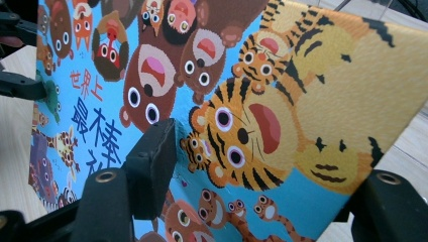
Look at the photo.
- Need depth of the spot at column 148, row 144 from the camera. I need it in inches. Roughly is fine. Tell me briefly.
- It's about 3 inches away.
- How far into the scene is the book at column 252, row 101, counting from the camera (inches)? Roughly is fine. Tell me briefly.
- Depth: 3 inches.
- I want to know how far the spot at column 144, row 159 is from the spot at column 103, row 90. I need it in inches. Roughly is fine. Tell me briefly.
- The distance is about 4 inches.
- Which is closer: the spot at column 162, row 76, the spot at column 144, row 159? Tell me briefly.
- Going with the spot at column 144, row 159.
- Compute the depth of the spot at column 103, row 90 in camera coordinates. I need it in inches. Roughly is fine. Tell me briefly.
- It's roughly 6 inches from the lens.
